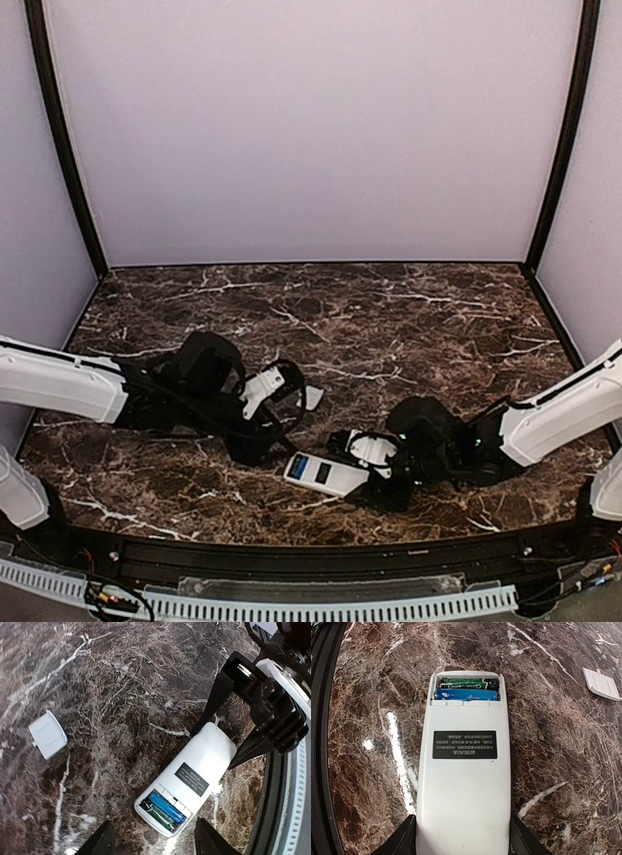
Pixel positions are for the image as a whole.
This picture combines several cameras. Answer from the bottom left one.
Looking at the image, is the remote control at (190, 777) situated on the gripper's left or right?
right
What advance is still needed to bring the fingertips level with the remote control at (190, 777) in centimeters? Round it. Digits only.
7
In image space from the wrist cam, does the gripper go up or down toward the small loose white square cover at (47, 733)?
up
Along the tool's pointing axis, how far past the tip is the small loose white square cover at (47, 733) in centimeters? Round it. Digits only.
9
